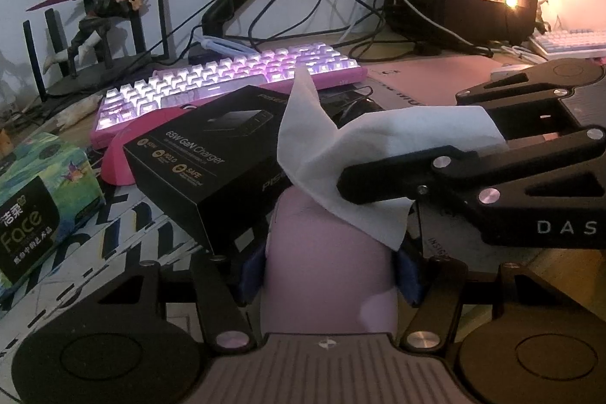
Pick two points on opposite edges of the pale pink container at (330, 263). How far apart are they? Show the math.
Actual size: about 4.6 cm
Opposite edges: (266, 261), (391, 261)
Apparent size = 391 - 266 = 125 px
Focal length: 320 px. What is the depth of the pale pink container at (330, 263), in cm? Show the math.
Depth = focal length * actual size / apparent size = 320 * 4.6 / 125 = 11.8 cm
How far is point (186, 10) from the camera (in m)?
0.513
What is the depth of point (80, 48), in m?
0.382
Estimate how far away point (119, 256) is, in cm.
15.8
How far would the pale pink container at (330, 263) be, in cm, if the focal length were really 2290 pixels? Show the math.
Depth = focal length * actual size / apparent size = 2290 * 4.6 / 125 = 84.3 cm
